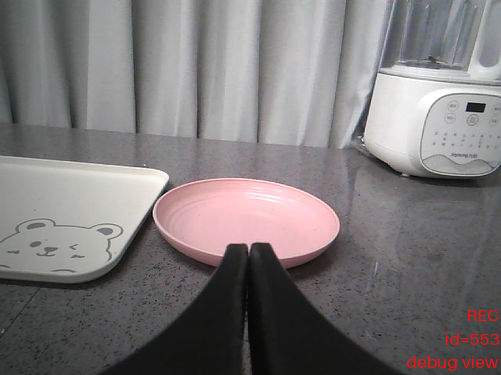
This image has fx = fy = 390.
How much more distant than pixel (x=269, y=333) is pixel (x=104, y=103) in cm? About 72.2 cm.
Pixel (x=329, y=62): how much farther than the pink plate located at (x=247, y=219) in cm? 33.1 cm.
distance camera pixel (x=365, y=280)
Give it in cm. Around 36.2 cm.
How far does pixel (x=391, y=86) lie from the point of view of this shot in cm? Looks like 66.7 cm.
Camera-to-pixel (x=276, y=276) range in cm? Around 9.4 cm.
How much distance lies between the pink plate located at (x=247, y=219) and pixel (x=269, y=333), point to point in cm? Roughly 37.6 cm.
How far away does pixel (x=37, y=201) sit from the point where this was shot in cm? Depth: 45.2 cm.
